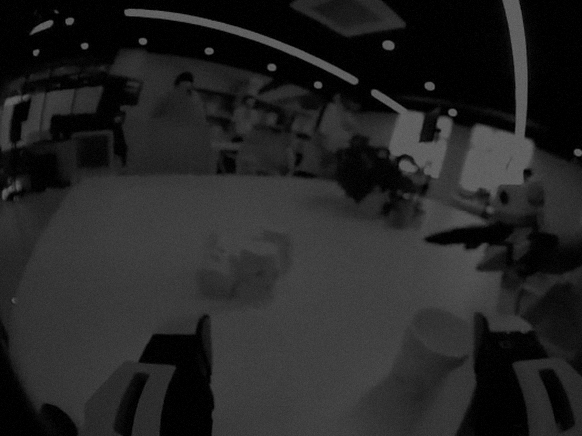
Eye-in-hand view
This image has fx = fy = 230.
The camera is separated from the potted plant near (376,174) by 76 centimeters.
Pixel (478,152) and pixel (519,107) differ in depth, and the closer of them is pixel (519,107).
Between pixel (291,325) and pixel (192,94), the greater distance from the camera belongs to pixel (192,94).
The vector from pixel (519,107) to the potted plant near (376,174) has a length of 416 centimeters.
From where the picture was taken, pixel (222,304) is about 31 centimeters away.
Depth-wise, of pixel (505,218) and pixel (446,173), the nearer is pixel (505,218).
